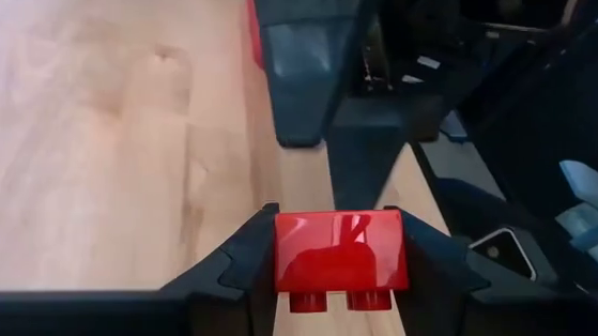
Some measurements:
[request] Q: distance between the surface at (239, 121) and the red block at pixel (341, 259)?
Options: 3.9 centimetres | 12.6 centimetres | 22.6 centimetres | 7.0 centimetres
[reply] 22.6 centimetres
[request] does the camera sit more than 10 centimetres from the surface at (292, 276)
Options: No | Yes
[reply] No
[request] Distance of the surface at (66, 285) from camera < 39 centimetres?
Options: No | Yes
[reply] Yes
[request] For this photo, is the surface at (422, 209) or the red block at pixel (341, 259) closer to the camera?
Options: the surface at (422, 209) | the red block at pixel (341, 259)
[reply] the red block at pixel (341, 259)
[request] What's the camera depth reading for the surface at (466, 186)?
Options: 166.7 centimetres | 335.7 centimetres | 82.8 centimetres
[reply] 82.8 centimetres
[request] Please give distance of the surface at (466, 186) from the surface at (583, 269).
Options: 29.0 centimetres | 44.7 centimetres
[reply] 29.0 centimetres
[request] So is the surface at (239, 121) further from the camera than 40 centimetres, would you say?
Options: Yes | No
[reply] No
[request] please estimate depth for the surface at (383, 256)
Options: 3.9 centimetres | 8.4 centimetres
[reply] 8.4 centimetres
